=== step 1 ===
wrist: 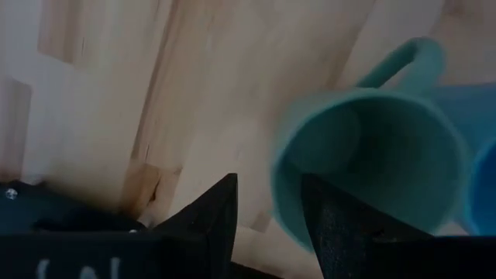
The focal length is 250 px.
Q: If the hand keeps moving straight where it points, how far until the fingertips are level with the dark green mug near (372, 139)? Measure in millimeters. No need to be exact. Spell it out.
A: seventy millimetres
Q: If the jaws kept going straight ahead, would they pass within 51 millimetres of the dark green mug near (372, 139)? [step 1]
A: no
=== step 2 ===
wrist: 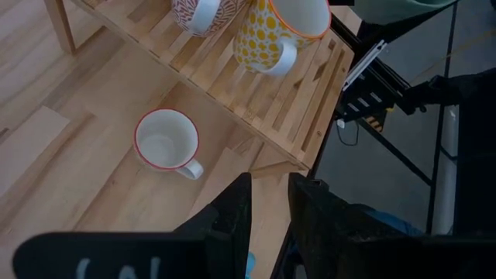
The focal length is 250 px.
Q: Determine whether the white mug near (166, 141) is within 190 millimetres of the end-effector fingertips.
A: no
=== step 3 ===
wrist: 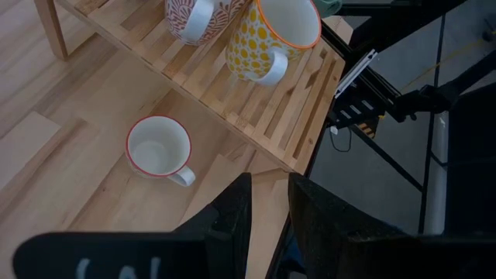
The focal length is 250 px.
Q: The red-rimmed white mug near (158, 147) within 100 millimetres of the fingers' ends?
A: no
